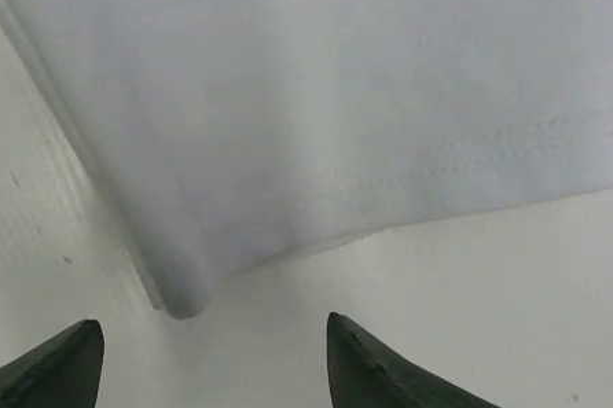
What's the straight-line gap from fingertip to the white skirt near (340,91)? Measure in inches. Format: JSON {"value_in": 3.1}
